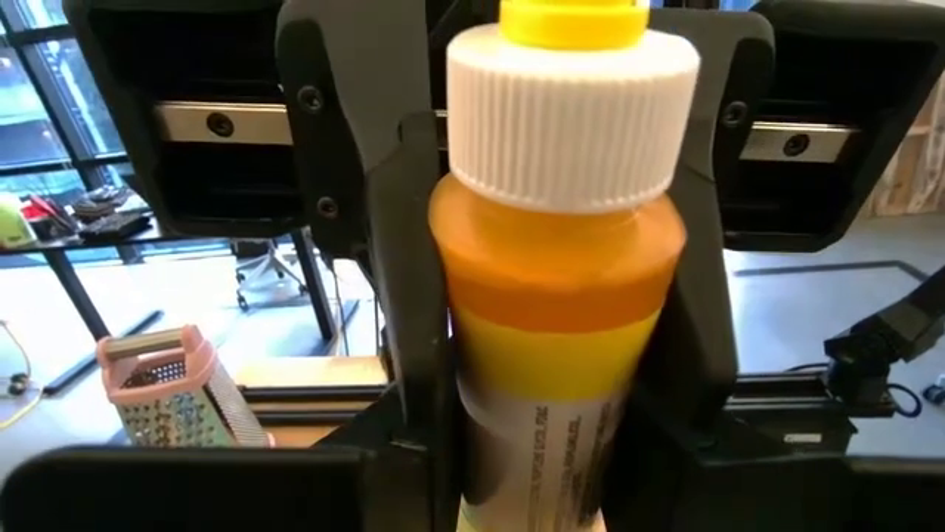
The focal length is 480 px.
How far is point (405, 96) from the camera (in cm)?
8.7
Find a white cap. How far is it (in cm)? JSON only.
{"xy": [566, 120], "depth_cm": 4.5}
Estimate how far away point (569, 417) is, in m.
0.065
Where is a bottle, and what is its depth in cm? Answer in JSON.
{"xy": [555, 223], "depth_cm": 5.1}
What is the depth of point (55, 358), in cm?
264.9
